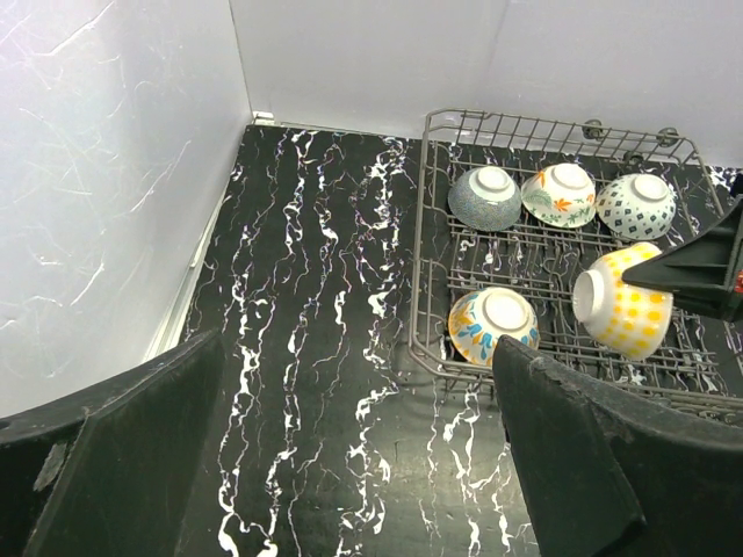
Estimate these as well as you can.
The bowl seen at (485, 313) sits 555 millimetres from the camera.
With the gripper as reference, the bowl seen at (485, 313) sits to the right.
